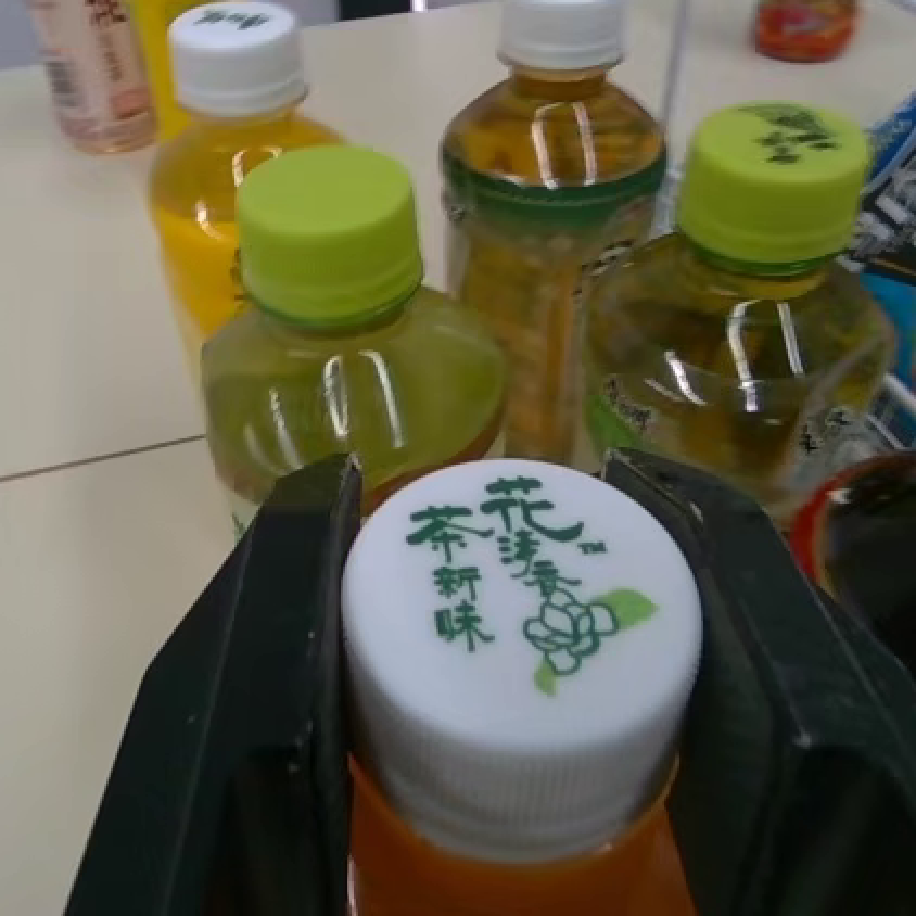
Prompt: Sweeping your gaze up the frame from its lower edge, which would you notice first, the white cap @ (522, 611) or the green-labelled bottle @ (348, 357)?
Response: The white cap

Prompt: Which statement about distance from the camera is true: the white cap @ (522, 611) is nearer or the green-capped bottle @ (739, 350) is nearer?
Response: The white cap is nearer

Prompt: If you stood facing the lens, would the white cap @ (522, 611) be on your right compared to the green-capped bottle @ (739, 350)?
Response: Yes

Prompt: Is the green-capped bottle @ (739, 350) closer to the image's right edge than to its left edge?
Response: Yes

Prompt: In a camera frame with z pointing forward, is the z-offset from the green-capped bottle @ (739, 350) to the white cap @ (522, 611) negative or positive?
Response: Negative

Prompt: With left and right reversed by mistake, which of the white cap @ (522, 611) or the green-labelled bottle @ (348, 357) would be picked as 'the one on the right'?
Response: The green-labelled bottle

